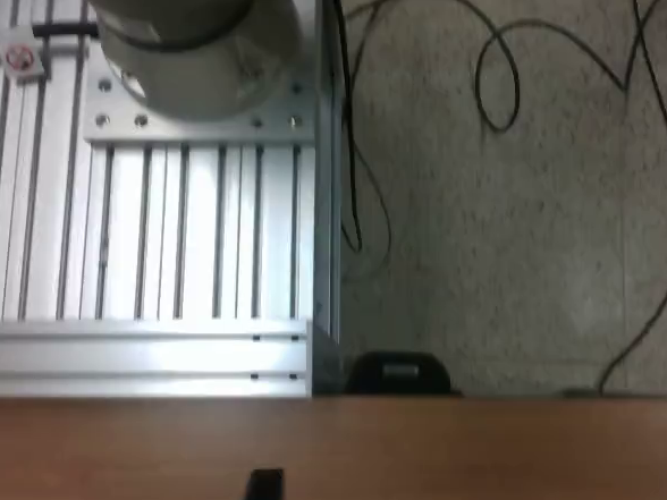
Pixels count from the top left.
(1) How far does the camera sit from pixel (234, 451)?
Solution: 570 millimeters.
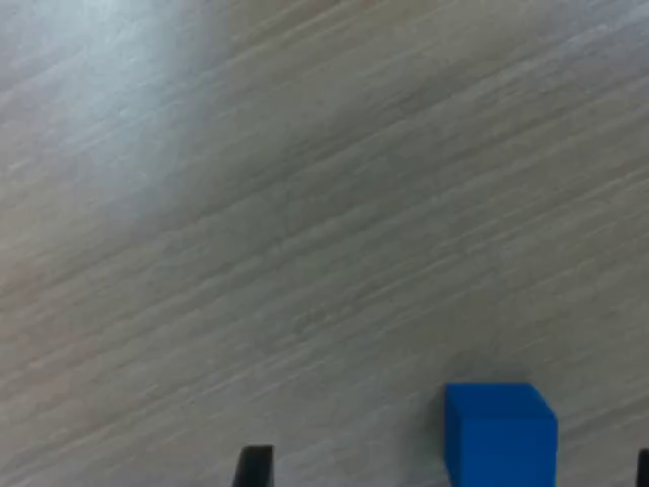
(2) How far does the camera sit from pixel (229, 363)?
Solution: 189 millimeters.
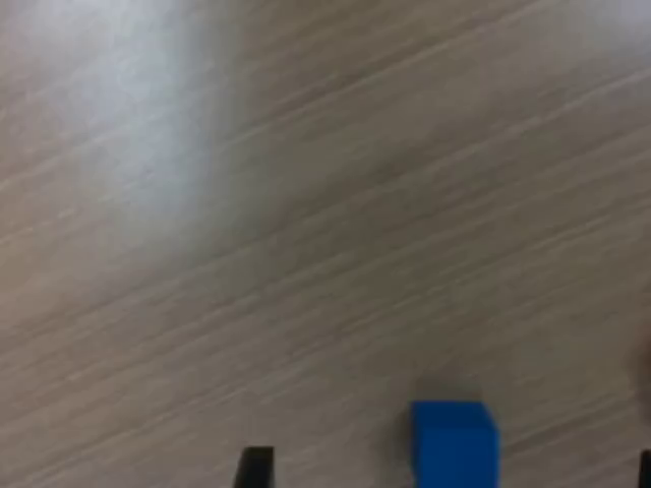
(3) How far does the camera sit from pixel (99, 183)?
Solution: 225 millimeters.
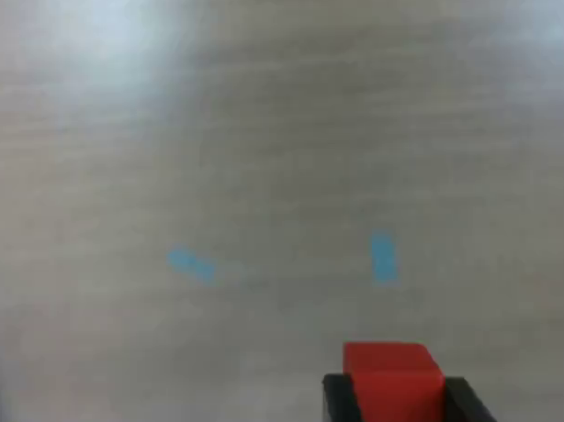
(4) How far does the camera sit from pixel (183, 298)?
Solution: 277 millimeters.
